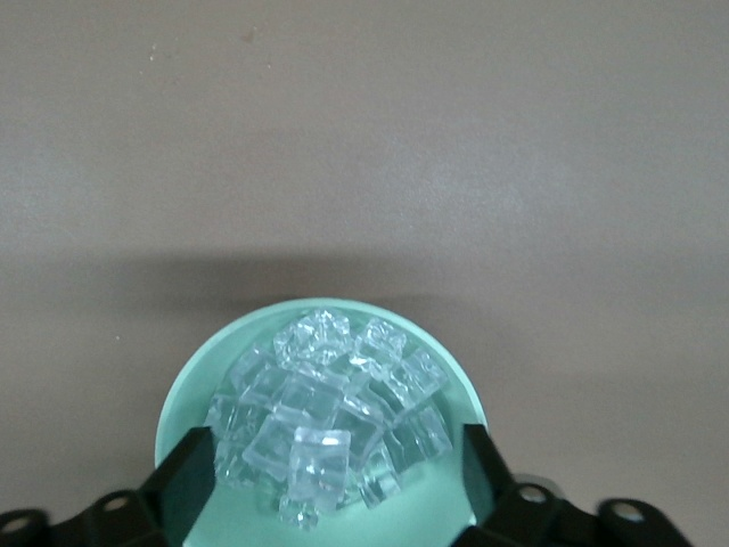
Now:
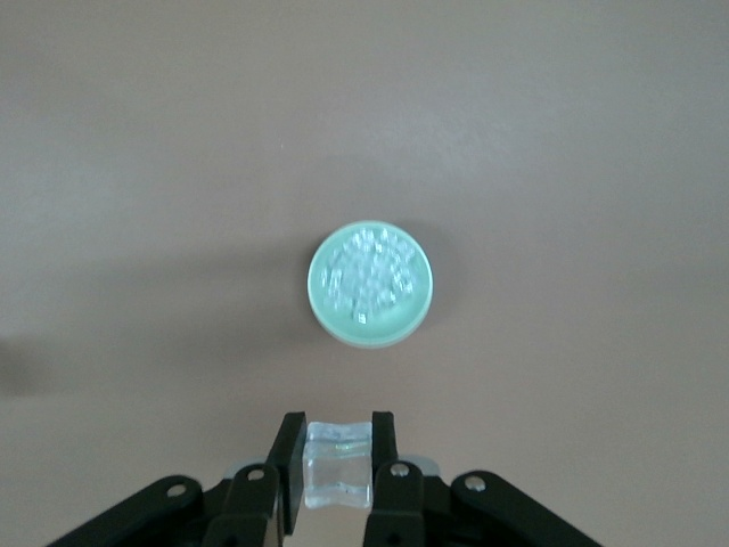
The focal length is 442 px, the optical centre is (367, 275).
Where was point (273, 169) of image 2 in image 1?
[136, 138]
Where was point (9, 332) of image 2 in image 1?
out of view
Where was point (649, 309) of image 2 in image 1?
out of view
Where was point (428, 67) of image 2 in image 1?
out of view
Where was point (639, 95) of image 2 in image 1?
out of view
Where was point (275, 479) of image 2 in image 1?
on the gripper
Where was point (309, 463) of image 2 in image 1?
moved
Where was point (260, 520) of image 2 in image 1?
on the gripper
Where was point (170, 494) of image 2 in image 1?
on the gripper
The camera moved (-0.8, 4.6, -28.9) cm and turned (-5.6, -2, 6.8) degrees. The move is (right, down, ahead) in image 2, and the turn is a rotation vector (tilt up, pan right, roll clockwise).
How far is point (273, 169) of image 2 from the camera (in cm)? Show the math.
Match in image 1: (136, 138)
Lens distortion: small
Without the rotation = (136, 138) rotated by (5.6, 2, -6.8) degrees = (131, 120)
Disparity in x = 131 - 273 = -142 px
Pixels from centre = 131 - 367 = -236 px
Depth = (focal length * move right - pixels from centre * move ahead) / disparity = (442 * (-0.8) - (-236) * (-28.9)) / (-142) = (-353.6 - 6820.4) / (-142) = -7174 / (-142) = 50.5 cm
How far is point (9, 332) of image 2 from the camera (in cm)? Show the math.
Match in image 1: out of view, so can't triangulate
Depth ≈ 54.4 cm
